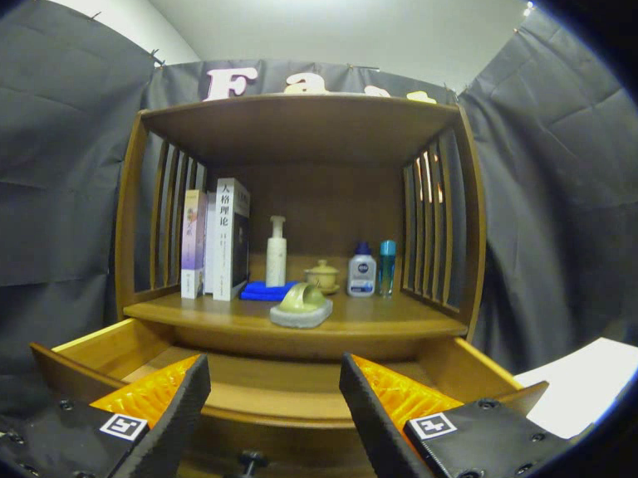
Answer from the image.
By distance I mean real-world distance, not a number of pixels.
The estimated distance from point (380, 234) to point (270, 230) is 28.3 cm.
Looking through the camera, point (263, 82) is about 141.8 cm away.
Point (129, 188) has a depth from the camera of 35.0 cm.
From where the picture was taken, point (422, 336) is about 33.7 cm away.
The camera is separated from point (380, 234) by 68.8 cm.
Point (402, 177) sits 69.3 cm from the camera.
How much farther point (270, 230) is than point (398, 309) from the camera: 21.1 cm.
